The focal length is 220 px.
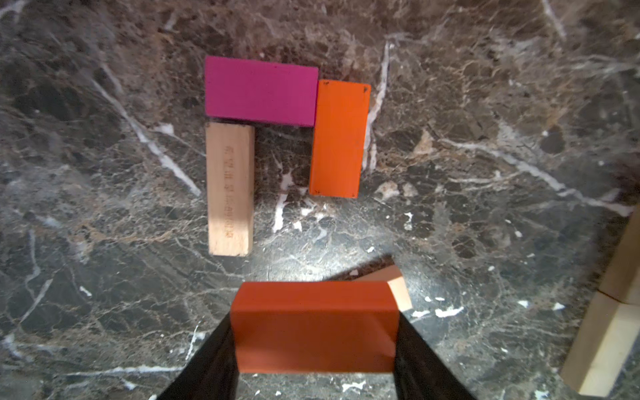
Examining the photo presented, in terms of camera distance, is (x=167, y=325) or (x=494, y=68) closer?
(x=494, y=68)

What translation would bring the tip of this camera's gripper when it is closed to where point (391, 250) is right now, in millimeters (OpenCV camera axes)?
(54, -13, 64)

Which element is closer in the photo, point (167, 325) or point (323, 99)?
point (323, 99)

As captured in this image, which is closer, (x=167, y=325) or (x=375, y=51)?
(x=375, y=51)

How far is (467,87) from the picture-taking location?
0.454ft

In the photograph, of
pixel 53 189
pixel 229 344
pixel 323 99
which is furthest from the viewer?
pixel 53 189

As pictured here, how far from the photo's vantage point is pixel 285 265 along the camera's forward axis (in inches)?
6.26

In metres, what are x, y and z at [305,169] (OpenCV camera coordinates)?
(-0.006, -0.015, 0.146)

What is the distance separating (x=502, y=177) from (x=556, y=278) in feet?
0.29

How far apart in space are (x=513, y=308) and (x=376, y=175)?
148 mm

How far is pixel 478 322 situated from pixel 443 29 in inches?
7.68

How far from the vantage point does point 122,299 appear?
161 mm

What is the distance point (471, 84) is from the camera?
13.8 cm

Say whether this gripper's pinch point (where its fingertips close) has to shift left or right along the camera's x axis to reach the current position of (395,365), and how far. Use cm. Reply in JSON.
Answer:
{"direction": "right", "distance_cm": 3.1}

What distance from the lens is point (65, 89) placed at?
0.13 m

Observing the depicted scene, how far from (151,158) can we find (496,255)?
0.800 ft

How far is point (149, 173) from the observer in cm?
14.4

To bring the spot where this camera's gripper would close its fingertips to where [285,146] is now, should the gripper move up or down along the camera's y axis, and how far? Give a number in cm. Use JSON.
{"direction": "up", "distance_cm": 7.9}

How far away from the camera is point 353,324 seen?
7.9 cm

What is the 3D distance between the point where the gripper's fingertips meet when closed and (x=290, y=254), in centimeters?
6.5

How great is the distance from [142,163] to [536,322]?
1.000ft

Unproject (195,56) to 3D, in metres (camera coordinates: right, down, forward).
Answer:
(-0.070, -0.075, 0.131)

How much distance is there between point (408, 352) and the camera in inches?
2.93

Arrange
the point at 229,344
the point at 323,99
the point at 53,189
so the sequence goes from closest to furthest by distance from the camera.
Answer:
the point at 229,344 < the point at 323,99 < the point at 53,189

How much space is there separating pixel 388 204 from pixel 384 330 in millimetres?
86

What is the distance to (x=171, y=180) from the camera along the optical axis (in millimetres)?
145

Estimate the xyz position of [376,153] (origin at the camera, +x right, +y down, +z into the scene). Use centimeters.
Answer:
(4.0, -2.5, 14.5)
